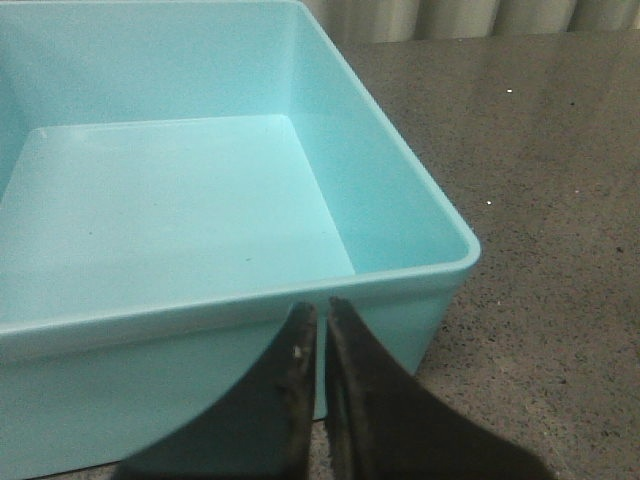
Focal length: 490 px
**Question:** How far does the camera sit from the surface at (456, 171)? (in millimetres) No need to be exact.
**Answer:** 421 mm

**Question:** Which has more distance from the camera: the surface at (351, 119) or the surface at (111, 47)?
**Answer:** the surface at (111, 47)

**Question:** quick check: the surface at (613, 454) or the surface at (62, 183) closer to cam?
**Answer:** the surface at (613, 454)

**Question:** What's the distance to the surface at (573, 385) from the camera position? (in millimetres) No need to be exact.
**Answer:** 261 mm

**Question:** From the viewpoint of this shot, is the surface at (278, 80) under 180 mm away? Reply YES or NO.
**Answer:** NO

